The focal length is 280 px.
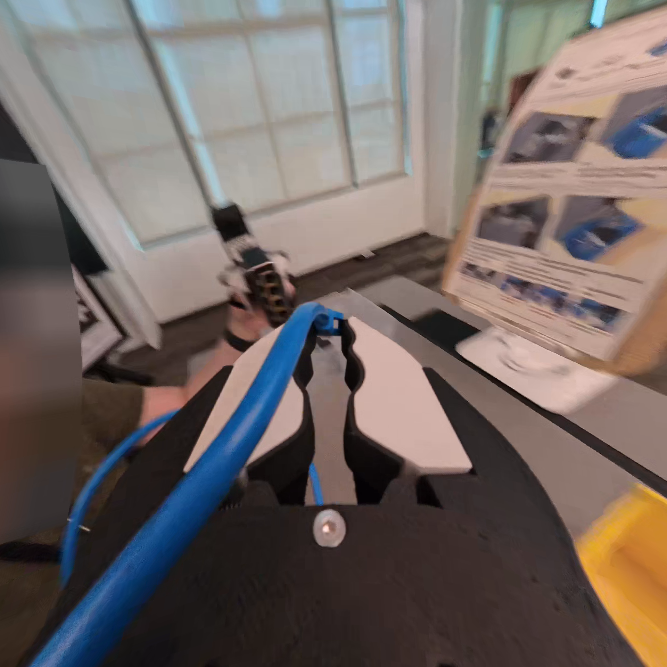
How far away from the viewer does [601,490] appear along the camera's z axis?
1.212 ft

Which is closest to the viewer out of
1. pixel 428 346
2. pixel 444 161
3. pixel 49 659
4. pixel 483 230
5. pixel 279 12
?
pixel 49 659

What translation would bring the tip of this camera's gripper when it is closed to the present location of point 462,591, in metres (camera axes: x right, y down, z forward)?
(0.021, 0.046, -0.102)

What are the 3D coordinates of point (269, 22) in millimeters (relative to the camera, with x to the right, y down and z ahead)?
(-521, -2542, 2286)

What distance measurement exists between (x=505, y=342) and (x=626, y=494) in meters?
0.321

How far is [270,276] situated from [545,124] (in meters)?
0.473

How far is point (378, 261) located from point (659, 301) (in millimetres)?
2985

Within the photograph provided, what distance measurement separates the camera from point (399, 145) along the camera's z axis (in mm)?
3162

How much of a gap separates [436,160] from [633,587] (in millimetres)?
3708

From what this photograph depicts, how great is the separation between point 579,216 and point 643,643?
467 millimetres

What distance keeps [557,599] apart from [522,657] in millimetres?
11

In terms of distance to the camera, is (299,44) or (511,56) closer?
(299,44)

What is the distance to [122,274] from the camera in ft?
7.875

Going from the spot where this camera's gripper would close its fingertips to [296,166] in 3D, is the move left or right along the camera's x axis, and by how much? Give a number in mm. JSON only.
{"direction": "left", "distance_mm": 373}

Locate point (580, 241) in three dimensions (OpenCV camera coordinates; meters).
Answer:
(0.337, -0.125, 0.382)

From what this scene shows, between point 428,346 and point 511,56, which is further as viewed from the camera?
point 511,56

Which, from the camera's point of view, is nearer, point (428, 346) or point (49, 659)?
point (49, 659)

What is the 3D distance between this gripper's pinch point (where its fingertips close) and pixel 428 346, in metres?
0.578

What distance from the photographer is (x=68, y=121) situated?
205.9 centimetres

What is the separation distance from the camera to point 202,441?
7.0cm

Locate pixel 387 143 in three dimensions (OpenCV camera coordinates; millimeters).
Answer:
(602, -2102, 3099)

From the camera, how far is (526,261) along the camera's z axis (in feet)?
1.461

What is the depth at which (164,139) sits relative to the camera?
2322 millimetres

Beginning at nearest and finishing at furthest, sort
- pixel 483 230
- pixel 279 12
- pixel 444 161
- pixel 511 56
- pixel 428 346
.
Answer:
pixel 483 230
pixel 428 346
pixel 279 12
pixel 444 161
pixel 511 56

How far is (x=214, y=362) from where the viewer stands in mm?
523

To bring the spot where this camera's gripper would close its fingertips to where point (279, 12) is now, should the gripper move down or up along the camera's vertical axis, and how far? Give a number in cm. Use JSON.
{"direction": "up", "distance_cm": 261.3}

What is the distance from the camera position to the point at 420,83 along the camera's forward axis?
2900 millimetres
